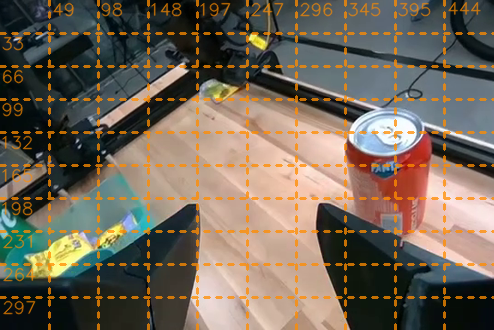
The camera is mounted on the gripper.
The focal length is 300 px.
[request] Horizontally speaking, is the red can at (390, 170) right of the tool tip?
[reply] Yes.
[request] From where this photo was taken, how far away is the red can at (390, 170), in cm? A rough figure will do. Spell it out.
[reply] Twenty-three centimetres.
